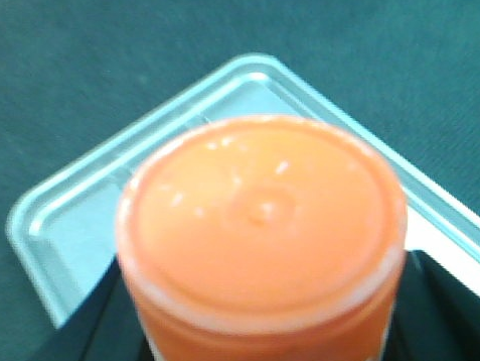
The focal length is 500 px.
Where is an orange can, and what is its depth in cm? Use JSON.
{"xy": [260, 226], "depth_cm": 7.2}
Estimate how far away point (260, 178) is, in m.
0.078
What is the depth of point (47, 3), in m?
0.312
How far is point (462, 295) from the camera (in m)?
0.084
